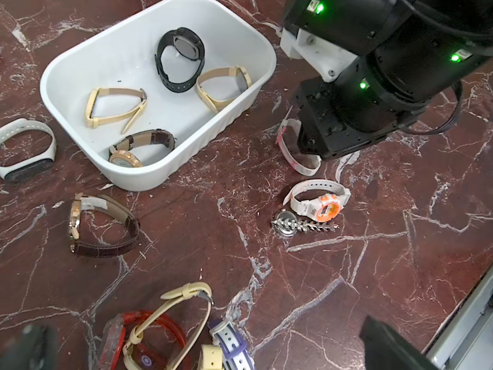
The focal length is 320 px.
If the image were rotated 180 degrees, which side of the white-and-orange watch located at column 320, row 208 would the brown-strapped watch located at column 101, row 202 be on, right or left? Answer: right
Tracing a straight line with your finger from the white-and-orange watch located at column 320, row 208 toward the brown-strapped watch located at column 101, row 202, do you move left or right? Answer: left
